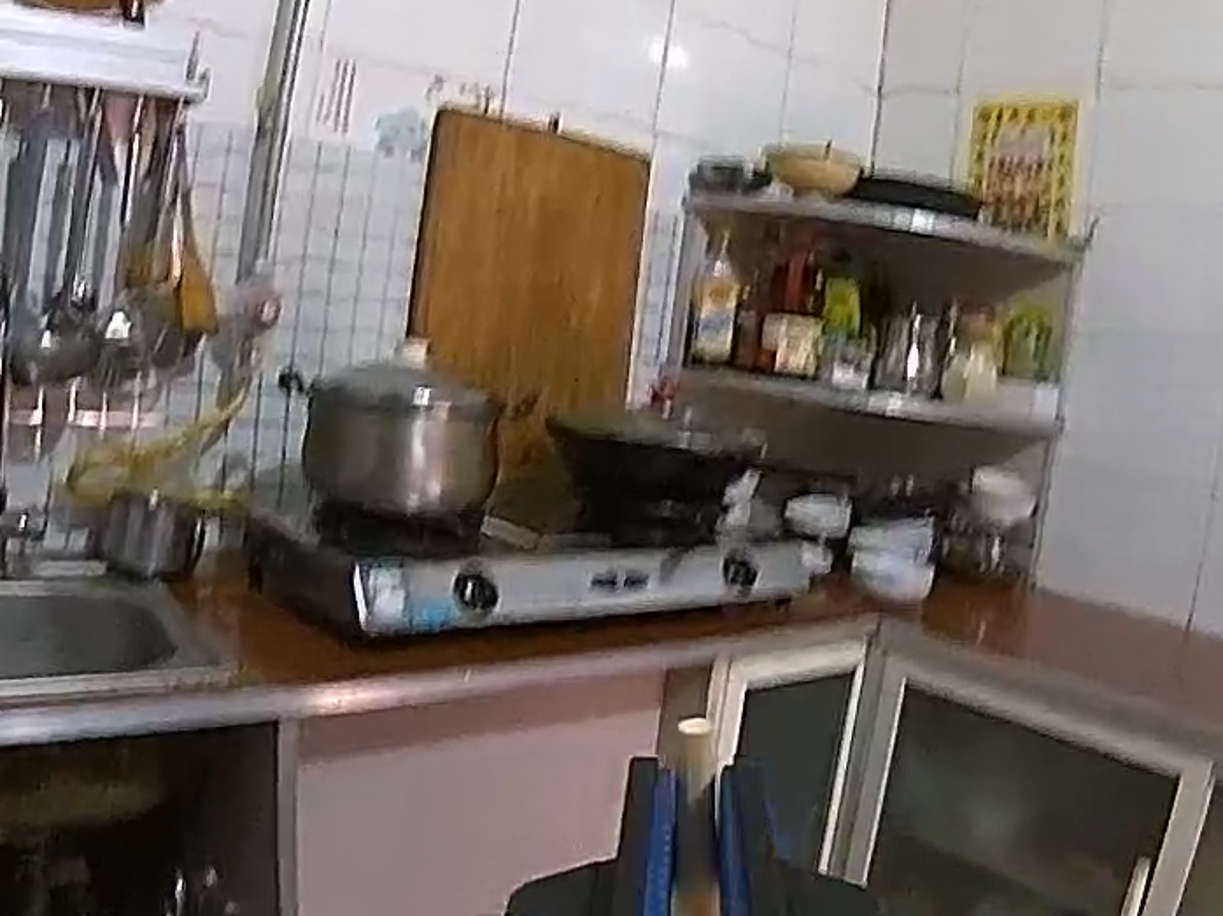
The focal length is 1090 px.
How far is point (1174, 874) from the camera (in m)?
1.25
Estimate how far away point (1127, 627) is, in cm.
173.5
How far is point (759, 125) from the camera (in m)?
2.04
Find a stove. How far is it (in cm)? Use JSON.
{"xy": [540, 559], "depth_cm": 125.6}
